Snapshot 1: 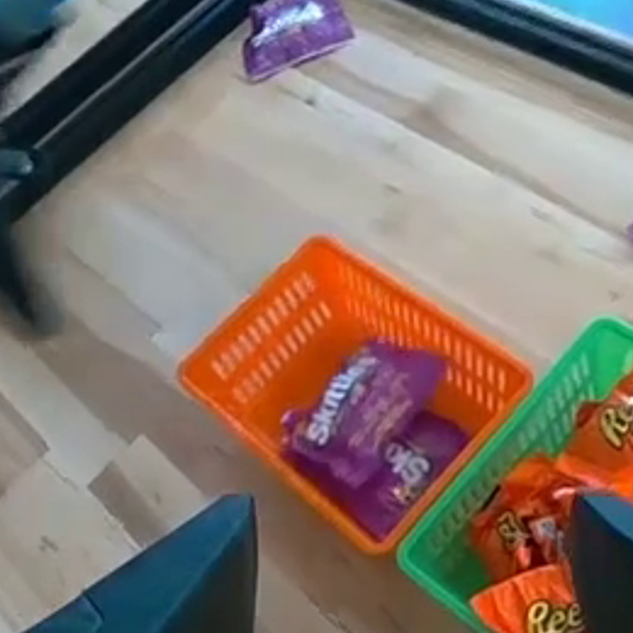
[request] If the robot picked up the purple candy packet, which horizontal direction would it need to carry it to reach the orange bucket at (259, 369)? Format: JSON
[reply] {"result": "left"}
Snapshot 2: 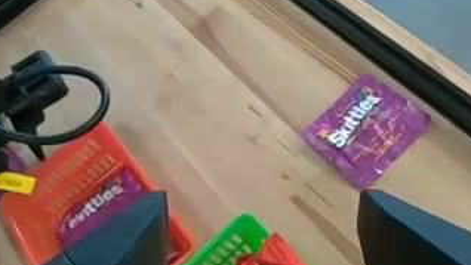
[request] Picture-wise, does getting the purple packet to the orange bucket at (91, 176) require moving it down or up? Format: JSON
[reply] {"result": "down"}
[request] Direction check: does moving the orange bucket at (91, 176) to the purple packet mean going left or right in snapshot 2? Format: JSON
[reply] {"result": "right"}
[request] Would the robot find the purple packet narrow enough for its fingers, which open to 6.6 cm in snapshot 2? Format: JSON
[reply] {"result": false}
